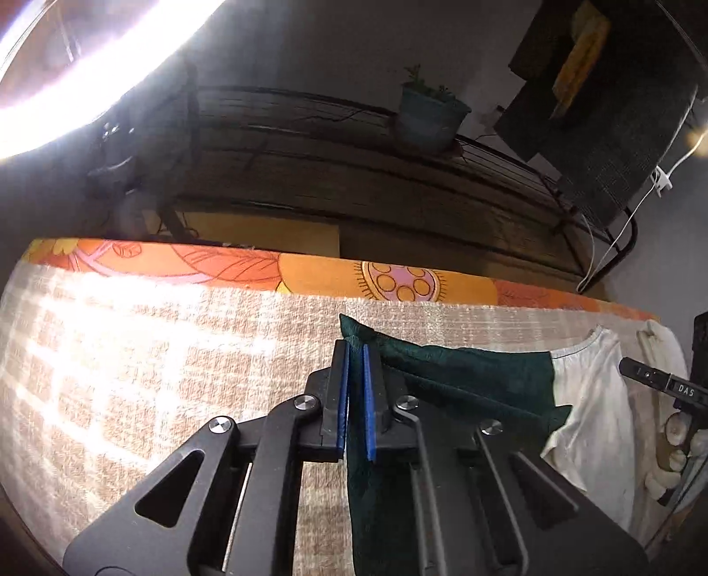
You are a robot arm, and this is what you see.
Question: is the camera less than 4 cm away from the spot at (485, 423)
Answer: No.

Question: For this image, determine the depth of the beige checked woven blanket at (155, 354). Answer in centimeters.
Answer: 10.9 cm.

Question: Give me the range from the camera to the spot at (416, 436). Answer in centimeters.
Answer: 6.9 cm.

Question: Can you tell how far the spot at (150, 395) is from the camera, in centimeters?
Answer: 9.6 cm.

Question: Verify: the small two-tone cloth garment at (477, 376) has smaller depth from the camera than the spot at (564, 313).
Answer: Yes.

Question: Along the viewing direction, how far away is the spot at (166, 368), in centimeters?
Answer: 10.7 cm.

